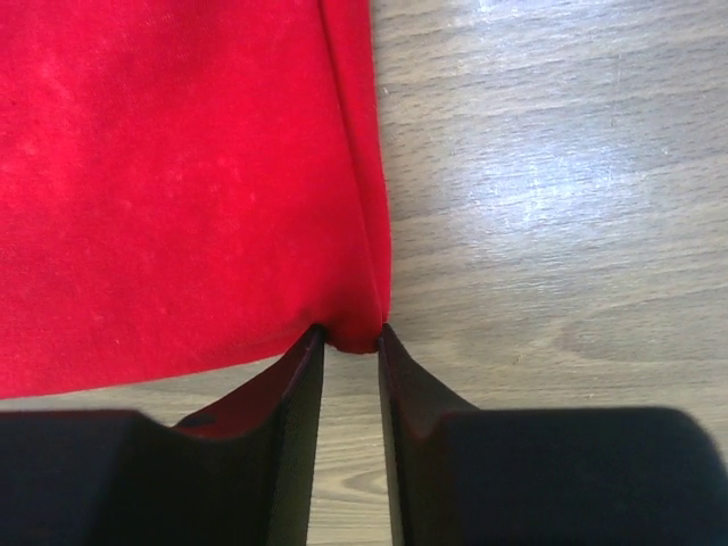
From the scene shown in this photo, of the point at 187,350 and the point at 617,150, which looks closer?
the point at 617,150

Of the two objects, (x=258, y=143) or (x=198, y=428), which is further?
(x=258, y=143)

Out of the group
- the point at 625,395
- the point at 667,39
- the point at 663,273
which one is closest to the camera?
the point at 667,39

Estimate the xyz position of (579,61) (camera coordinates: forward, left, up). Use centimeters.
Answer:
(11.0, -5.3, 5.3)

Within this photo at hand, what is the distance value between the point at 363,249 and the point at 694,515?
0.11 m

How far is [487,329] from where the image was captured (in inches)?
5.89

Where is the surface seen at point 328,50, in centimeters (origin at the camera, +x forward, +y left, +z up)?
(11.0, 1.0, 5.6)

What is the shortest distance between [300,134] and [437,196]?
4.2 centimetres

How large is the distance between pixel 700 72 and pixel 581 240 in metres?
0.05

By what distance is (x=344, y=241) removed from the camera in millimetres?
132

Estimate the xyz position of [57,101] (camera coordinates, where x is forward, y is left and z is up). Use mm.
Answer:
(118, 83, 47)

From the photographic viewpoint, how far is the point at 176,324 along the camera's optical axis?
0.492 ft

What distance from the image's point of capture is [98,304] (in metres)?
0.15

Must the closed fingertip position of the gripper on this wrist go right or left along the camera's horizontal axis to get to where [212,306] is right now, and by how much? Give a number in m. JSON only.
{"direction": "left", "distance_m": 0.045}

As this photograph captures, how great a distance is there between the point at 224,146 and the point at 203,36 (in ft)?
0.09

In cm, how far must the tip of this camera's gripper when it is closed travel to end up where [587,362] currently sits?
8.3

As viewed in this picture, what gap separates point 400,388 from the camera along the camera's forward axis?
92mm

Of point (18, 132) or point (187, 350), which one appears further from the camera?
point (187, 350)

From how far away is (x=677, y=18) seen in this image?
4.11 inches

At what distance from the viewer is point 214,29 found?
0.353ft

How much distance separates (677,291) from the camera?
13.9cm

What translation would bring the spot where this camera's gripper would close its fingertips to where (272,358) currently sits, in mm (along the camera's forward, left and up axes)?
(11, 28, -10)

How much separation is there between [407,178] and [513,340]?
2.66 inches

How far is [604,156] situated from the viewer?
120 mm

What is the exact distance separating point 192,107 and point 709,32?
0.423ft

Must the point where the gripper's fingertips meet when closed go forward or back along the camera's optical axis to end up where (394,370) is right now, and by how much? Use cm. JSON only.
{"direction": "back", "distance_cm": 4.6}

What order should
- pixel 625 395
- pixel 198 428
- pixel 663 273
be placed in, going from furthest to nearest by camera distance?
1. pixel 625 395
2. pixel 663 273
3. pixel 198 428
